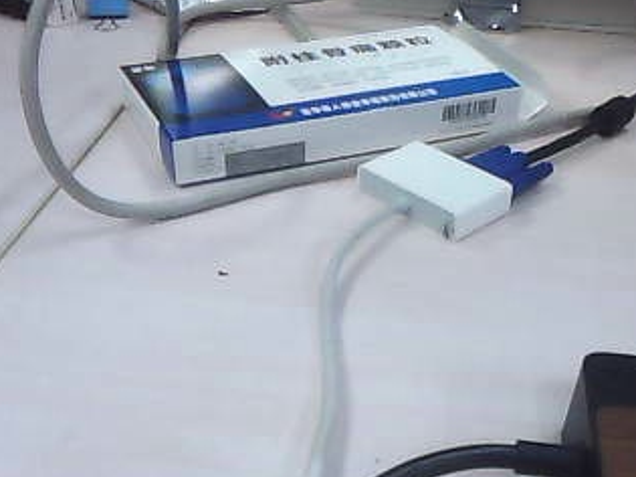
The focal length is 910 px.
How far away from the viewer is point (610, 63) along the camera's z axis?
56.8 centimetres

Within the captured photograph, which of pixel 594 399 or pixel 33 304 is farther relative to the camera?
pixel 33 304

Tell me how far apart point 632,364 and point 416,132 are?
216 millimetres

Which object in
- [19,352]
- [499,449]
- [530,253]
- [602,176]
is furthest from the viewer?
[602,176]

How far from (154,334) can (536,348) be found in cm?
14.1

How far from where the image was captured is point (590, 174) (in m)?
0.449

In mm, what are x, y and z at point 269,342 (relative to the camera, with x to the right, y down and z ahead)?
(-18, 38, 334)

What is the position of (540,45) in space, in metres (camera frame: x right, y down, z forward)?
(0.141, -0.122, 0.592)

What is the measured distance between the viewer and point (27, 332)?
1.110 ft

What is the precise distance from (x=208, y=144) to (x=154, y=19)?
22.0 cm

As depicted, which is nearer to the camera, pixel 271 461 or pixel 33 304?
pixel 271 461

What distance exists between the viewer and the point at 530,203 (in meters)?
0.425

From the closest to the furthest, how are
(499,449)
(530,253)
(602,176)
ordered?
1. (499,449)
2. (530,253)
3. (602,176)

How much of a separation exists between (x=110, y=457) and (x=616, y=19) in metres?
0.462

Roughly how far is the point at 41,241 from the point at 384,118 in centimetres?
17.3

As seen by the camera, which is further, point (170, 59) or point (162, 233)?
point (170, 59)

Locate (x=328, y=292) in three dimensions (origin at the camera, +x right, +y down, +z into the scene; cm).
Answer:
(0.4, 2.1, 36.0)

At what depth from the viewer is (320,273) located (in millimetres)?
373

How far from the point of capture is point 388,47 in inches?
20.34

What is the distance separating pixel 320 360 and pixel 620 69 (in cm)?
33.2

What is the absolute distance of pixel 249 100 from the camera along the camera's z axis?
455 mm

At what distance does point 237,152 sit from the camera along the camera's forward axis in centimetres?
43.2

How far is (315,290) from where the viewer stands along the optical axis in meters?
0.363
